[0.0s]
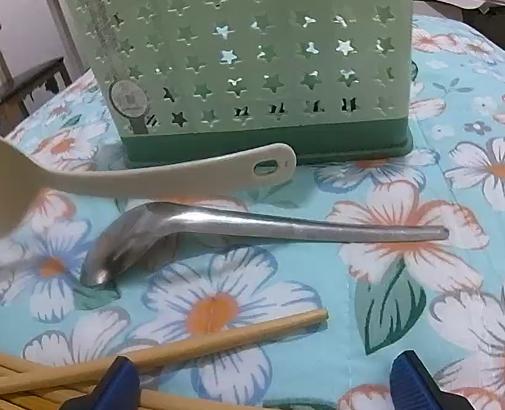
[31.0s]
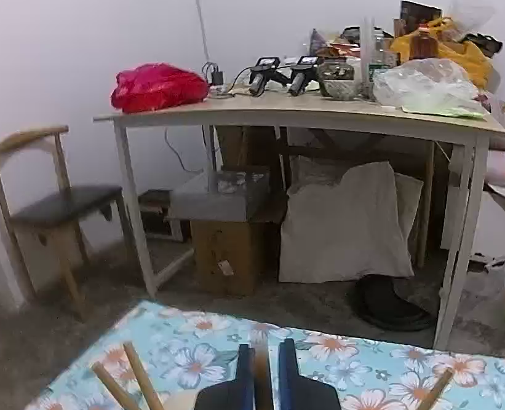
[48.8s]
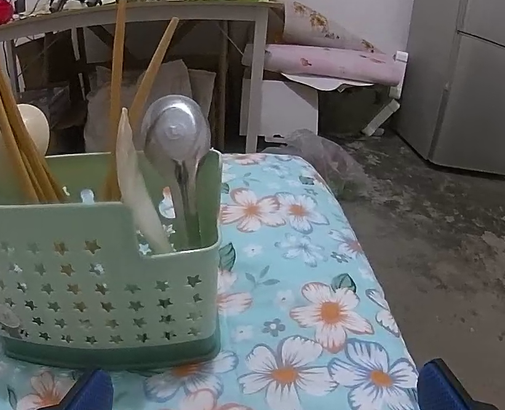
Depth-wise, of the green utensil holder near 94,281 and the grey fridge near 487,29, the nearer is the green utensil holder.
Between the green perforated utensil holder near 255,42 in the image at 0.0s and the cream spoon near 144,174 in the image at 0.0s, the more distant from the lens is the green perforated utensil holder.
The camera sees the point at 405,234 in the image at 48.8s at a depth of 131.0 cm.
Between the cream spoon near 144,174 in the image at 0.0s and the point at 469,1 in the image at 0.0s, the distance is 182.6 cm.
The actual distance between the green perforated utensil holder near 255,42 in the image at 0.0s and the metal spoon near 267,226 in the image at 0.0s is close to 8.9 cm.
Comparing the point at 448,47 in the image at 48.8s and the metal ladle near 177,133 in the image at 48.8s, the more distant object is the point at 448,47 in the image at 48.8s.
